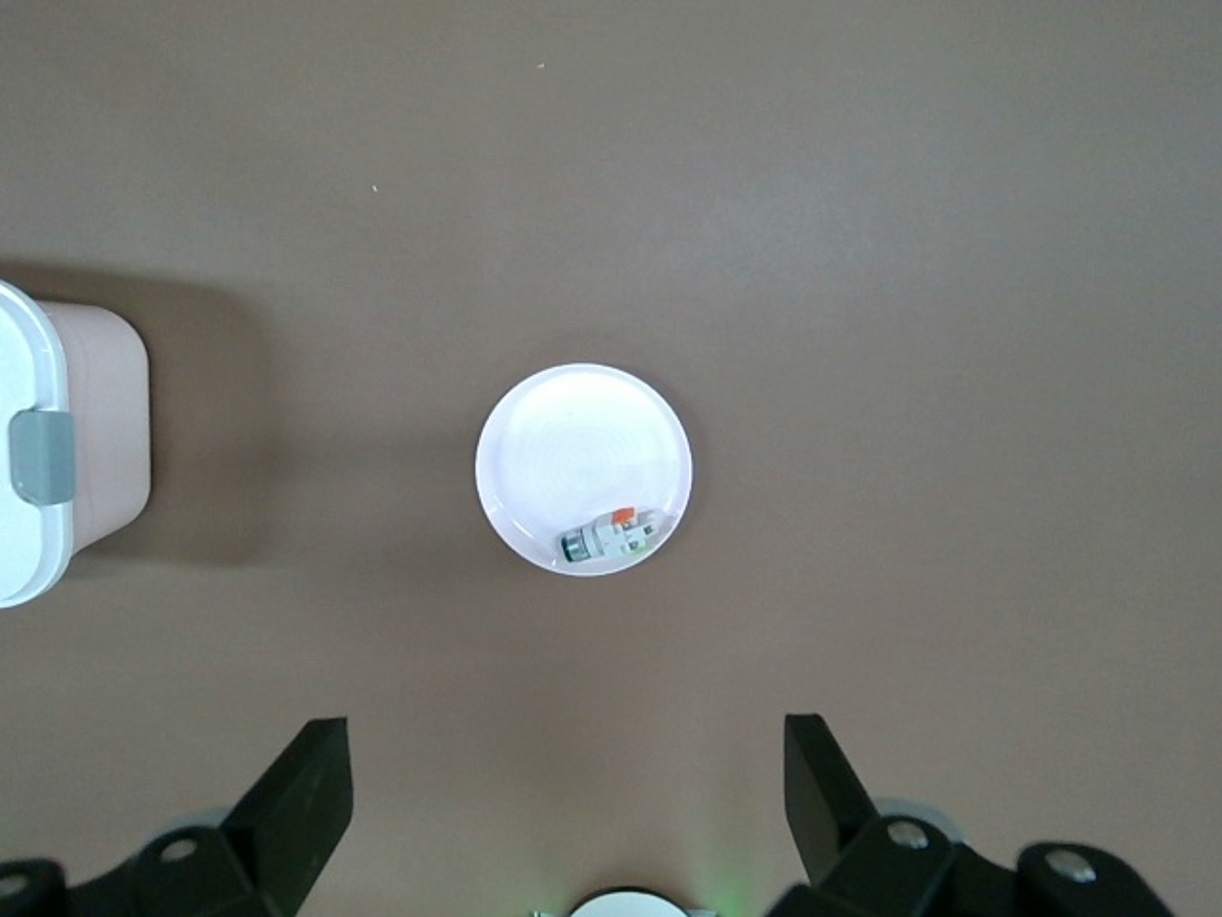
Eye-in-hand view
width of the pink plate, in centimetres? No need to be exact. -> 18
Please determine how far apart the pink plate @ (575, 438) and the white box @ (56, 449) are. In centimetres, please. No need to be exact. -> 38
